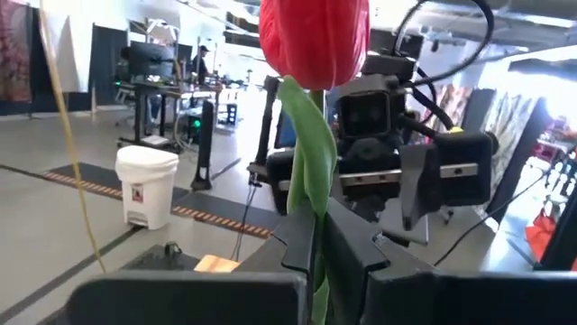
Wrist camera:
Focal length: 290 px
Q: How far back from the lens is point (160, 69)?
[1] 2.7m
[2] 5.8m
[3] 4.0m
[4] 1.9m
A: 3
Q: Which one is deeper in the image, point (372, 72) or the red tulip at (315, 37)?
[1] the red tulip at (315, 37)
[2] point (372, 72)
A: 2
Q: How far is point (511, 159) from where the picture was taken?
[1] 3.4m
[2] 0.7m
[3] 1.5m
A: 1
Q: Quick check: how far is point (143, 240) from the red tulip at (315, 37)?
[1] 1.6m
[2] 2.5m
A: 2
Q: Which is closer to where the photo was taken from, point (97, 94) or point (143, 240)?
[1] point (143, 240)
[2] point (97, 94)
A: 1
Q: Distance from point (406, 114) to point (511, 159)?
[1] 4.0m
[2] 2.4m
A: 1
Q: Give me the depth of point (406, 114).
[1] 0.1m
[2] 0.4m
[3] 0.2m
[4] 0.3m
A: 4
